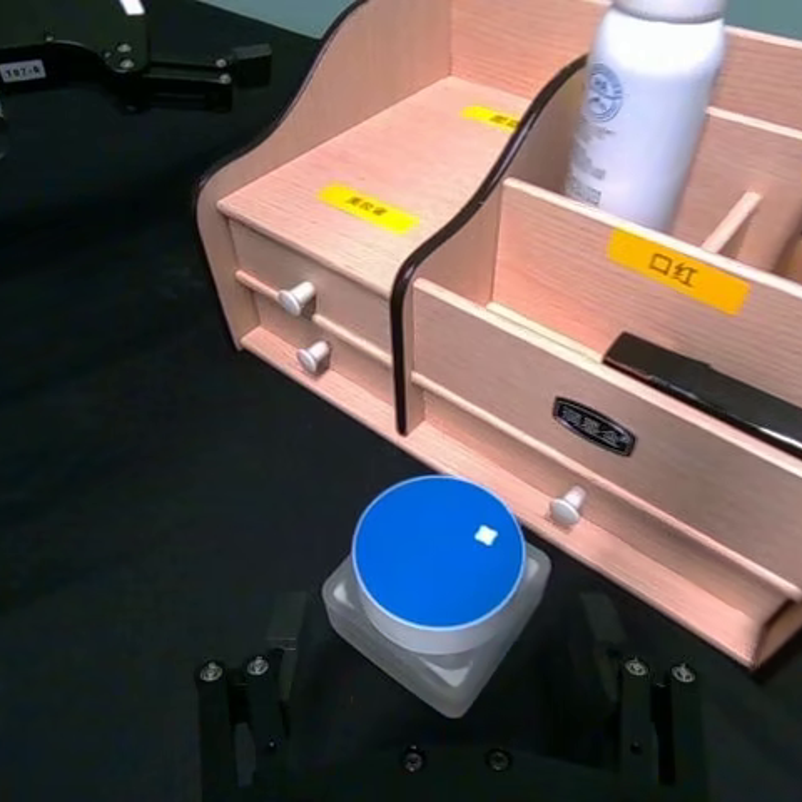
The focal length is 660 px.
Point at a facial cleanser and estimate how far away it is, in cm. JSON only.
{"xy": [649, 101], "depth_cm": 21.4}
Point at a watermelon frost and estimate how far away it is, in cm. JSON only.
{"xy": [436, 585], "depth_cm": 19.7}
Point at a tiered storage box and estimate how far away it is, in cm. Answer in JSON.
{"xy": [433, 167], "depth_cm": 30.4}
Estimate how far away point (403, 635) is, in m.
0.197
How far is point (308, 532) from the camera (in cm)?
27.0
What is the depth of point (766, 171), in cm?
24.7
